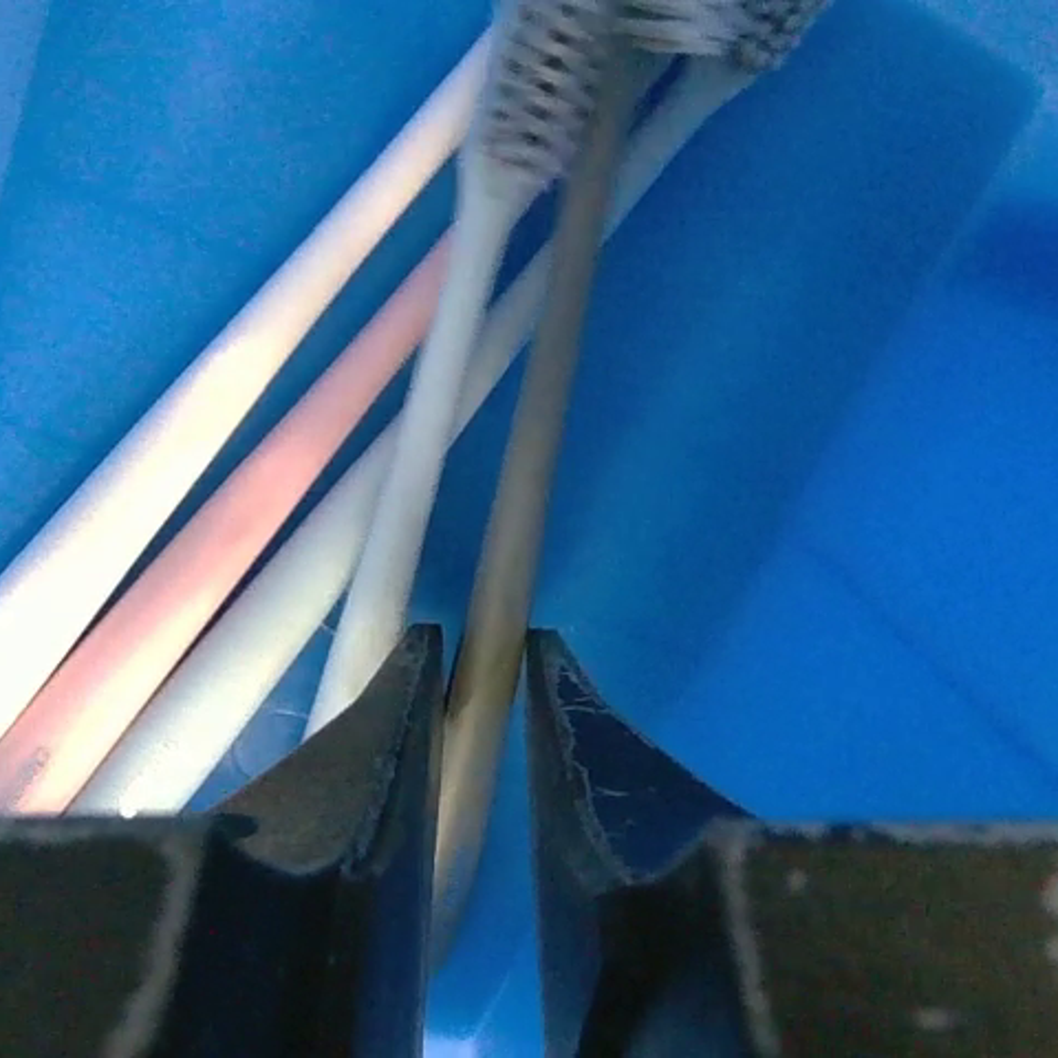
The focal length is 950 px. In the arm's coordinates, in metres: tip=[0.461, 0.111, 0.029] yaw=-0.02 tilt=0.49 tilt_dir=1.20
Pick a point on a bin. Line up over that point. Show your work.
Bin: at (988, 556)
Where the gripper would land: (478, 620)
Offset right in the picture ≈ 0.061 m
Offset up in the picture ≈ 0.025 m
Picture right, in the arm's axes = (cos(yaw), sin(yaw)) = (cos(-0.02), sin(-0.02)) = (1.000, -0.020)
Picture up, in the arm's axes = (-sin(yaw), cos(yaw)) = (0.020, 1.000)
Move = offset right · picture right + offset up · picture up = 0.061 · (1.000, -0.020) + 0.025 · (0.020, 1.000) = (0.061, 0.024) m
Goal = tip + move = (0.461, 0.111) + (0.061, 0.024) = (0.522, 0.135) m
Distance to move = √(0.061² + 0.024²) = 0.066 m
Already lined up (within 0.02 m)? 0.066 ≥ 0.02, so no
